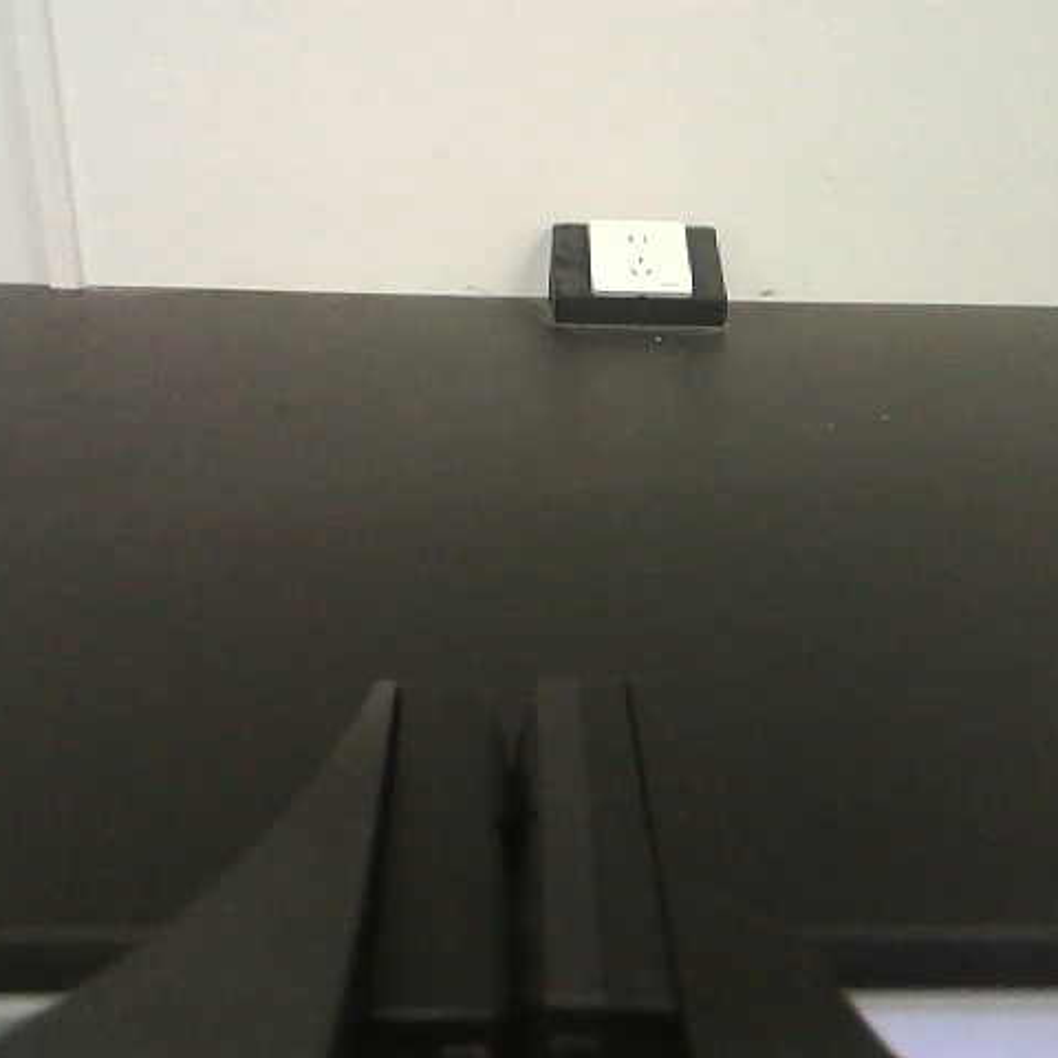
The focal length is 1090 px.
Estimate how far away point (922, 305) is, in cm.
99.9
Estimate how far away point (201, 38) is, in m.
0.916
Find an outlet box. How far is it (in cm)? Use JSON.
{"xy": [638, 254], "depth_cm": 93.4}
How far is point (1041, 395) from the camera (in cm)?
78.0
